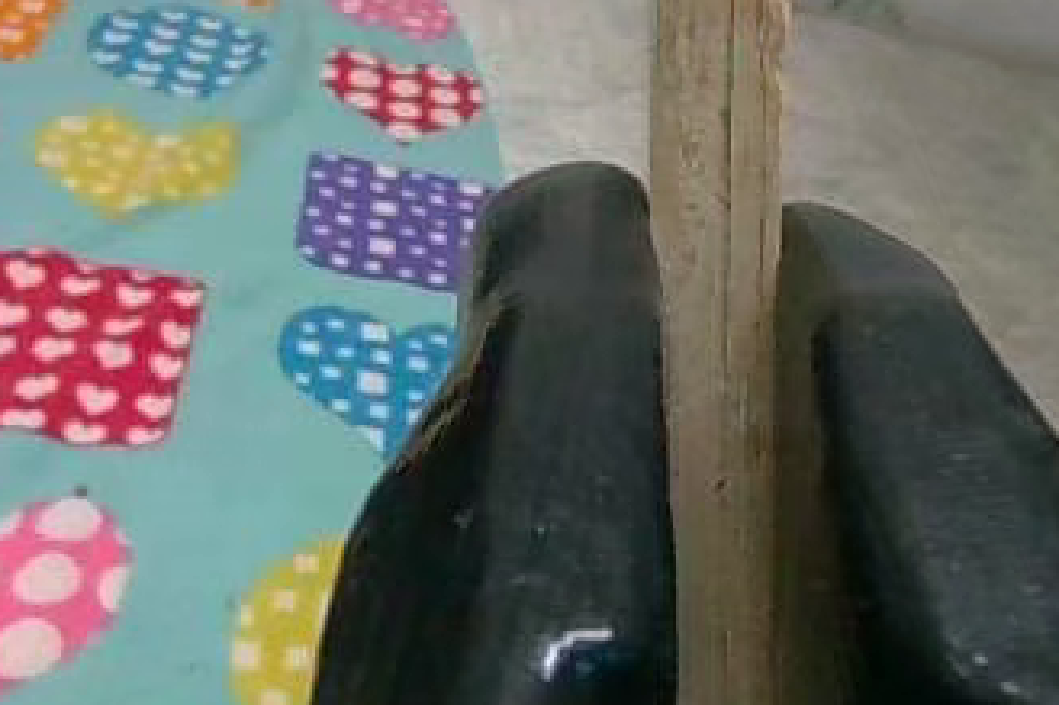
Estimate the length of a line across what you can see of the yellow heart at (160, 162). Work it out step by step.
True size ≈ 11.8 cm
Edge pixels: (40, 162), (236, 162)
Apparent size = 236 - 40 = 196 px
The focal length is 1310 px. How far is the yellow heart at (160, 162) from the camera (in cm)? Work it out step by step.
Distance = focal length * true size / apparent size = 1310 * 11.8 / 196 = 78.9 cm
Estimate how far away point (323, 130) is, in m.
0.92
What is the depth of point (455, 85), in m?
1.04
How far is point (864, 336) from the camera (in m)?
0.08
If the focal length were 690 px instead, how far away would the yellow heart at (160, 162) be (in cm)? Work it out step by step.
Distance = focal length * true size / apparent size = 690 * 11.8 / 196 = 41.5 cm
